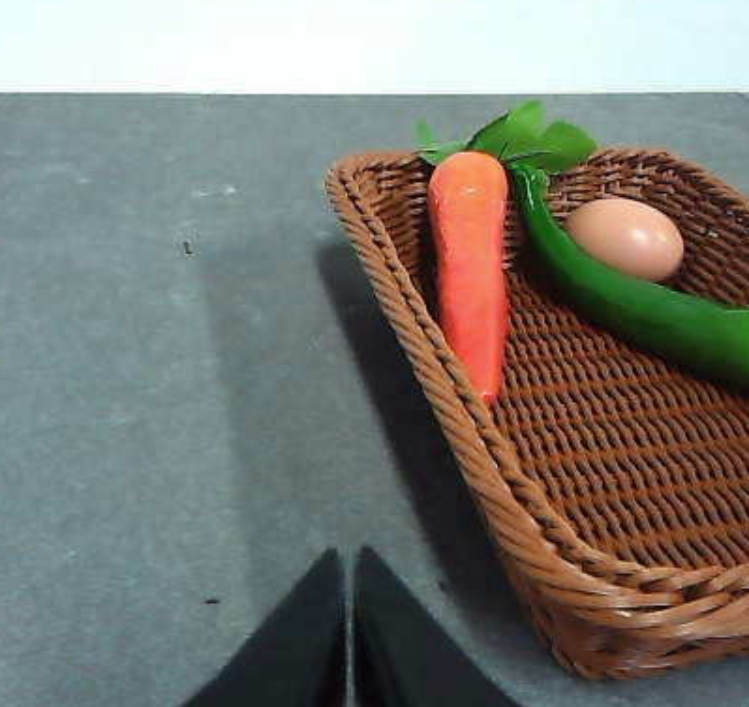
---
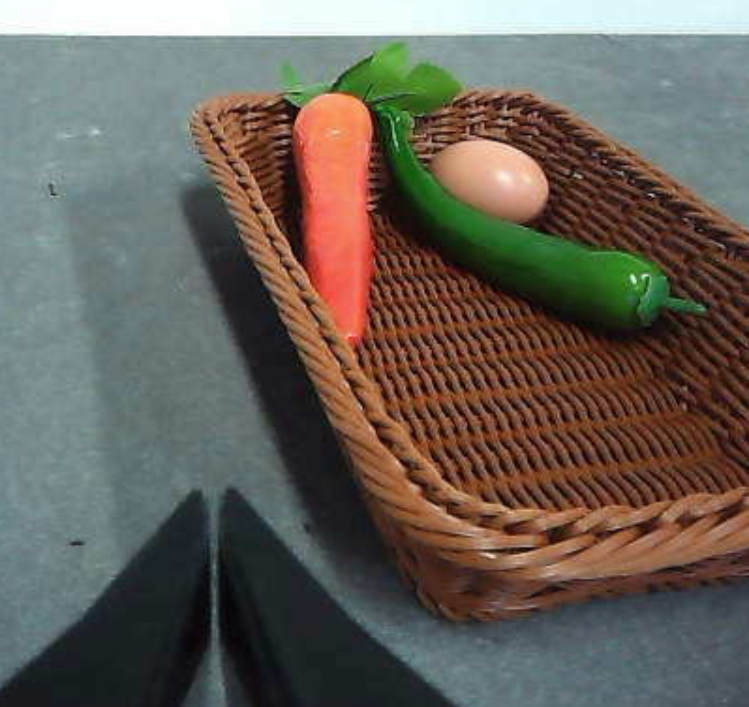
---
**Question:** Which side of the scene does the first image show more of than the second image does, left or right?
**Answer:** Left.

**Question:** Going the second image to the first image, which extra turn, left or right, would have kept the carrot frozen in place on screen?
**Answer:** Right.

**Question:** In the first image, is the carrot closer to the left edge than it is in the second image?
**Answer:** No.

